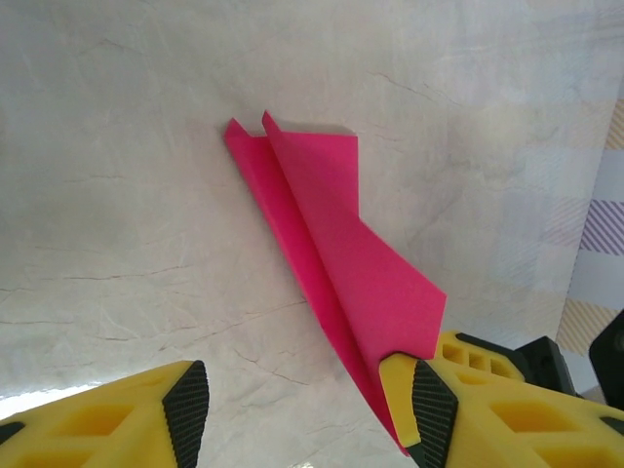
Query: How far sideways must you move the gripper to be aligned with the pink paper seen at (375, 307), in cm? Round it.
Result: 3 right
Query: Would the hand remain short of the pink paper following a 3 cm forward move along its axis? (yes/no)
Result: Yes
